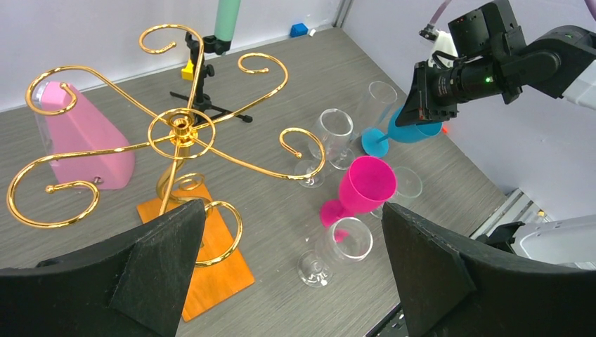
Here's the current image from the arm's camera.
What is the range offset of point (85, 39) behind point (493, 30)? Answer: ~7.6 inches.
quick q: point (445, 194) farther from cam than point (436, 113)? (Y/N) Answer: Y.
Estimate the camera's range to point (536, 178). Answer: ~29.3 inches.
How far back from the lens is point (412, 137)? Answer: ~23.2 inches.
What distance separates point (230, 83) from the camera? Answer: ~29.2 inches.
